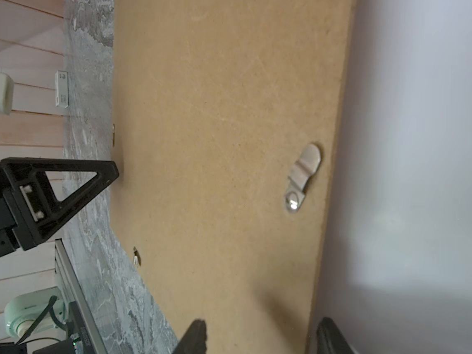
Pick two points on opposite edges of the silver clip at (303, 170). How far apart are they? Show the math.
Actual size ~ 2.4 cm
Opposite edges: (286, 208), (315, 145)
Size in the image = sqrt((315 - 286)**2 + (208 - 145)**2) = 69 px
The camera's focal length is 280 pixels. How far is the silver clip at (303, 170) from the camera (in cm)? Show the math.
Depth = focal length * actual size / size in the image = 280 * 2.4 / 69 = 9.7 cm
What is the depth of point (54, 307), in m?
0.56
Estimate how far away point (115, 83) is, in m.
0.28
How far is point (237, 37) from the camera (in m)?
0.11
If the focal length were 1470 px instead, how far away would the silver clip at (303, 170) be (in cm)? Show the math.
Depth = focal length * actual size / size in the image = 1470 * 2.4 / 69 = 51.1 cm
